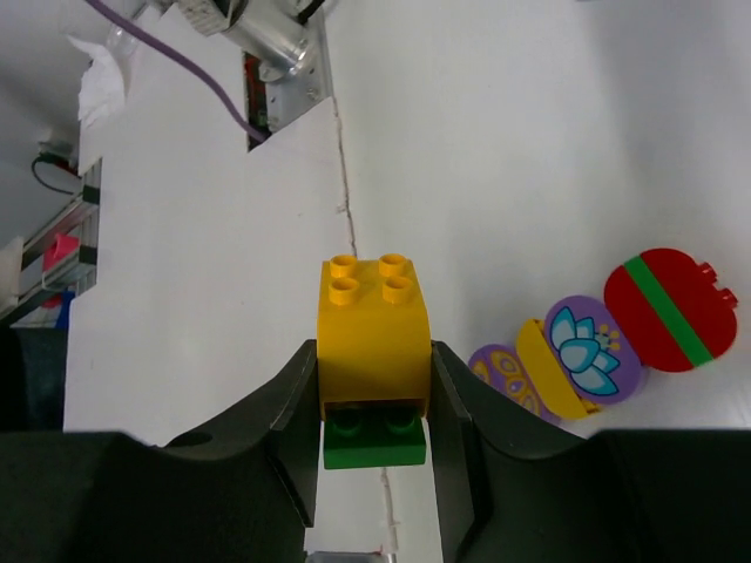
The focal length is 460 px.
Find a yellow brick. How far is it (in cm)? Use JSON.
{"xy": [373, 331], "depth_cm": 12.8}
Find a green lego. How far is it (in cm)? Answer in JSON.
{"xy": [364, 436], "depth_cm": 13.6}
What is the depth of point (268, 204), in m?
0.49
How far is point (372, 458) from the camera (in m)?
0.14
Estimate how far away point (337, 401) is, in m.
0.13
